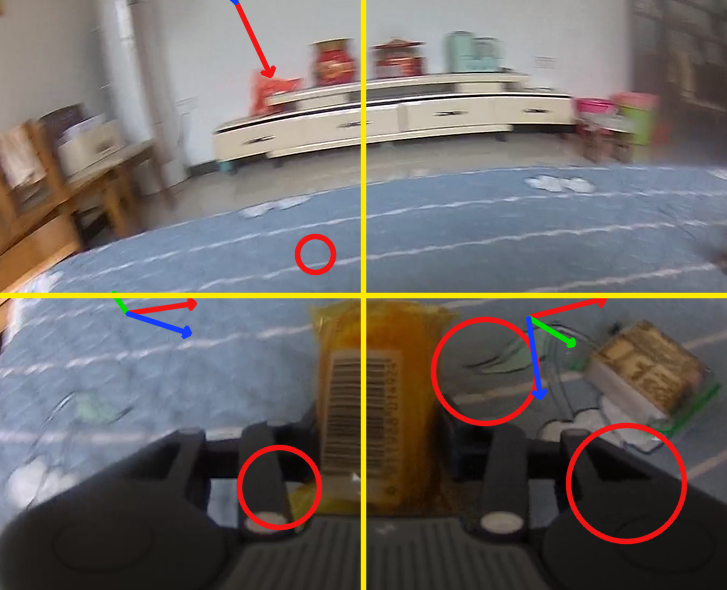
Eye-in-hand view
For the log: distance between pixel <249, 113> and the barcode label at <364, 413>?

2.61 m.

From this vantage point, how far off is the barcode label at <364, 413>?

0.11 m.

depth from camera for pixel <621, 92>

2.16 m.

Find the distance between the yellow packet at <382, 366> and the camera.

0.12 m.

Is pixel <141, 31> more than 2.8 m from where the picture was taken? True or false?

False.

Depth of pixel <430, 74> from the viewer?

2.06 m.

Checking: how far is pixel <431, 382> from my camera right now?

0.12 m.

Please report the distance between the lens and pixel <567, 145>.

2.15 m.

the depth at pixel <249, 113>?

2.31 m.

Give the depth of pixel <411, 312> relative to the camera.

0.13 m.

